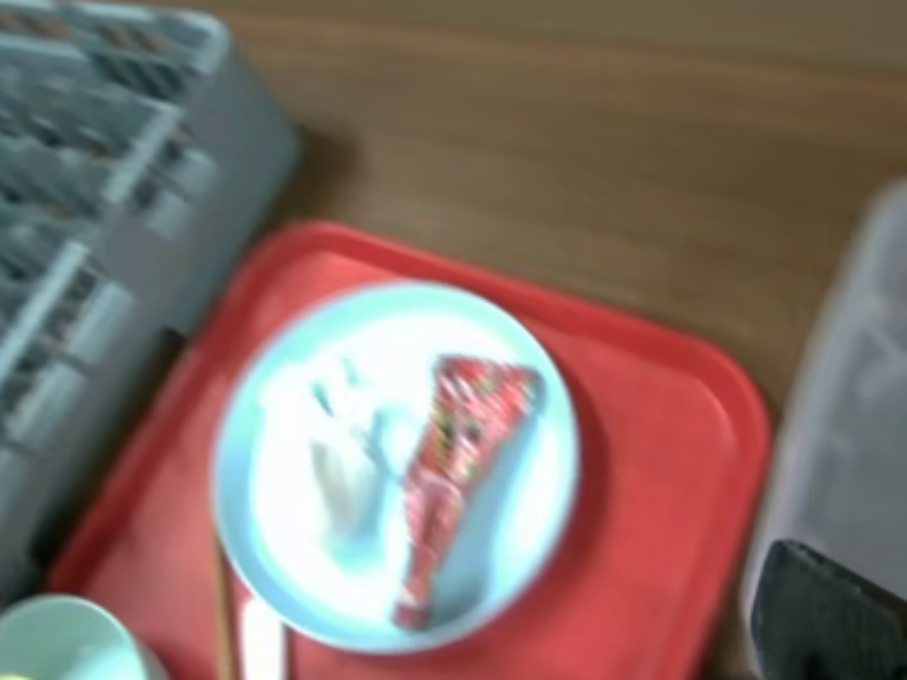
where's the red serving tray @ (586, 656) from the tool tip, lateral vertical and depth
A rough figure will do. Answer in a sentence. -> The fingertips will meet the red serving tray after a gripper-frame move of 90 mm right, 214 mm down and 171 mm forward.
Need the left-right offset of the round plate @ (391, 325) wrt the fingertips. A rough figure will do. Answer in a sentence. -> Centering the tool tip on the round plate @ (391, 325) calls for a sideways translation of 6 mm right.
Along the gripper's pointing direction, how far is the fingertip plane from the round plate @ (391, 325)? A rough figure will do. Answer in a sentence. -> The axial distance from the jaws to the round plate @ (391, 325) is 313 mm.
